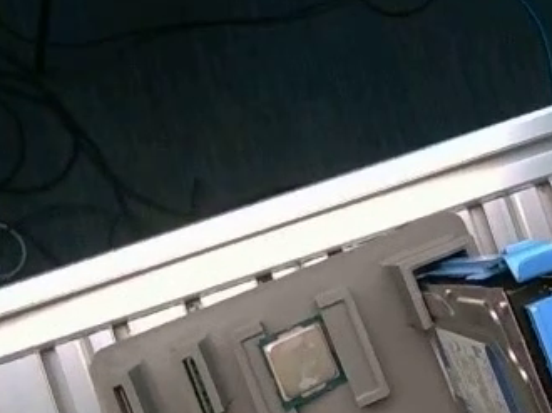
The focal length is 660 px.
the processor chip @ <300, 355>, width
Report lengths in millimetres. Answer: Roughly 32 mm.
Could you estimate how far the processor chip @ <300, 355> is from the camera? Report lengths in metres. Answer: Roughly 0.333 m.
